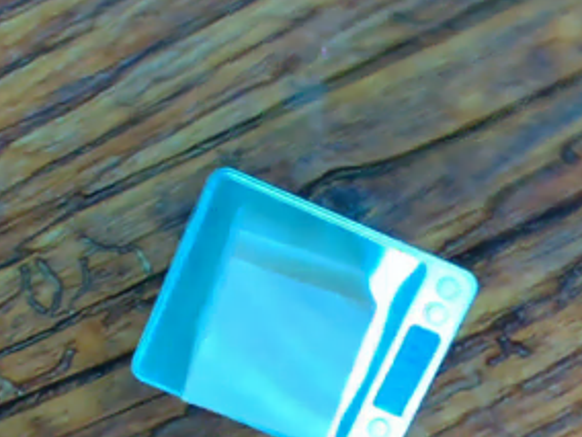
> Can you estimate how far pixel [95, 390] is from pixel [175, 310]?
a) 3.5 inches
b) 5.5 inches
c) 8.8 inches
d) 2.2 inches
d) 2.2 inches
> Tell me the distance from the viewpoint to pixel [80, 290].
a) 16.1 inches
b) 9.6 inches
a) 16.1 inches
> What is the depth value of pixel [191, 433]?
a) 7.7 inches
b) 16.7 inches
b) 16.7 inches
> How much is the distance from pixel [80, 290] to pixel [191, 433]?
a) 1.8 inches
b) 1.0 inches
c) 0.6 inches
d) 3.3 inches
d) 3.3 inches
> need distance pixel [287, 156] to pixel [433, 308]
a) 3.6 inches
b) 7.2 inches
a) 3.6 inches
> Tell me the distance from the viewpoint to pixel [433, 308].
a) 9.2 inches
b) 15.9 inches
b) 15.9 inches
